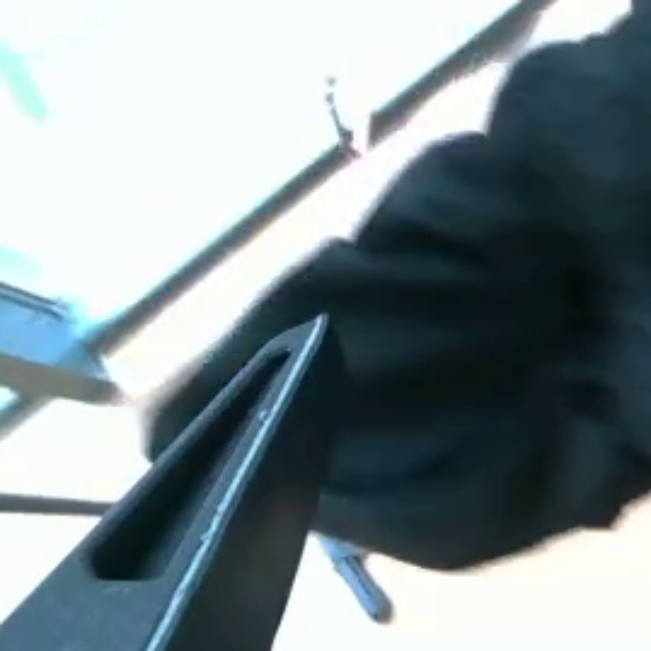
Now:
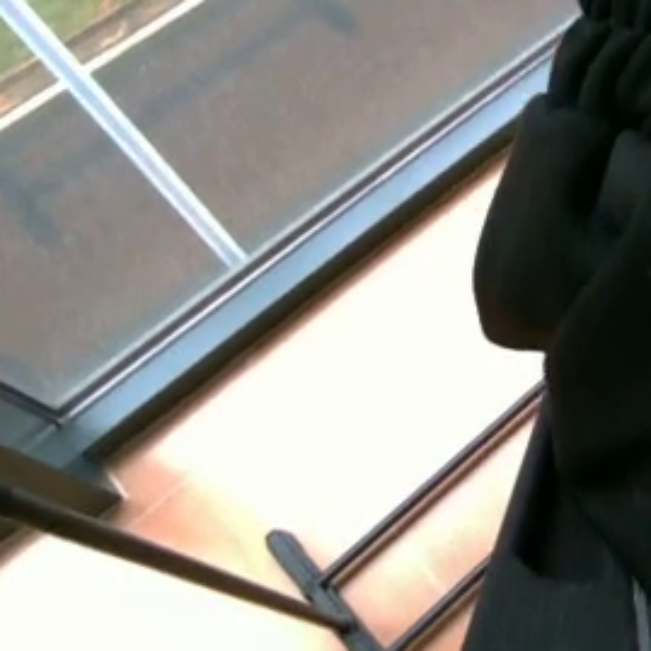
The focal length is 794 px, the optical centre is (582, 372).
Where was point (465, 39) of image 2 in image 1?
out of view
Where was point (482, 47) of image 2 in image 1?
out of view
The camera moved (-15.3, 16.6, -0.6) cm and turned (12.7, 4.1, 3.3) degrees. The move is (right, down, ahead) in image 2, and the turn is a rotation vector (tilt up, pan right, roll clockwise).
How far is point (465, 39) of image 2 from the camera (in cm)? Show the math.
Same point in image 1: out of view, so can't triangulate
Depth ≈ 142.8 cm
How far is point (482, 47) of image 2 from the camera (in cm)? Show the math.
Same point in image 1: out of view, so can't triangulate
Depth ≈ 147.4 cm
